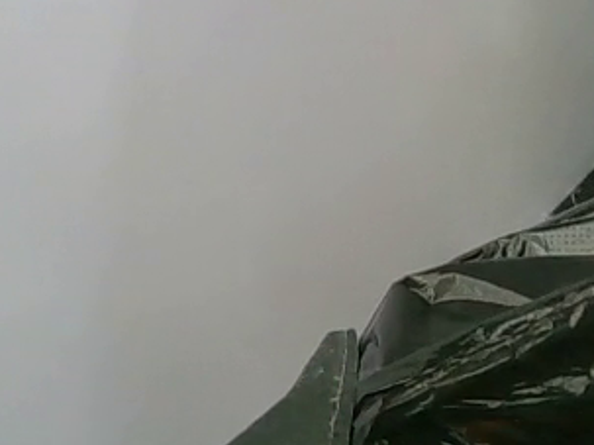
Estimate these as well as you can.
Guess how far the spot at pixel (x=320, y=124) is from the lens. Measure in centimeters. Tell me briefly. It's roughly 66.6 cm from the lens.
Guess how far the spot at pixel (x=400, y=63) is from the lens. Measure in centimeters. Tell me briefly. It's roughly 67.4 cm from the lens.
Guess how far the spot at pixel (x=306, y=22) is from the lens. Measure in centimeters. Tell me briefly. It's roughly 62.3 cm from the lens.
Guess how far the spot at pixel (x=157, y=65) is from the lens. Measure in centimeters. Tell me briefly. It's roughly 58.7 cm from the lens.
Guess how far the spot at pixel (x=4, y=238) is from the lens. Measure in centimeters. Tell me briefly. It's roughly 59.5 cm from the lens.
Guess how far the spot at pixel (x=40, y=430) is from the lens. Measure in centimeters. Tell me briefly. It's roughly 67.8 cm from the lens.
